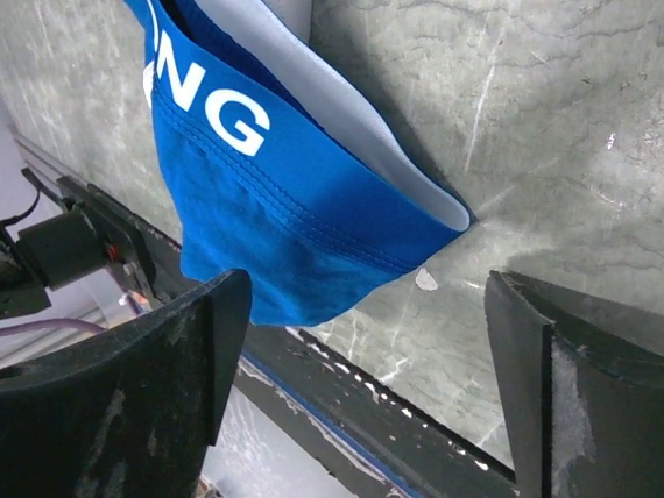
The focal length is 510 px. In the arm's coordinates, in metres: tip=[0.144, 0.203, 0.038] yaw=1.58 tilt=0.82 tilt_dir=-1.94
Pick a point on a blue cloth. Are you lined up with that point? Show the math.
Blue cloth: pixel (294, 218)
Going straight down, the gripper lands at: (384, 269)
Gap right in the picture: about -0.021 m
Gap up in the picture: about 0.016 m
Picture right, in the arm's axes = (cos(yaw), sin(yaw)) = (cos(1.58), sin(1.58)) = (-0.009, 1.000)
Picture up, in the arm's axes = (-sin(yaw), cos(yaw)) = (-1.000, -0.009)
Move = gap right * picture right + gap up * picture up = -0.021 * (-0.009, 1.000) + 0.016 * (-1.000, -0.009) = (-0.016, -0.021) m
New position = tip + move = (0.144, 0.203) + (-0.016, -0.021) = (0.128, 0.182) m
Distance to move = sqrt((-0.016)^2 + (-0.021)^2) = 0.026 m
Lined up (within 0.02 m)? 0.026 >= 0.02, so no
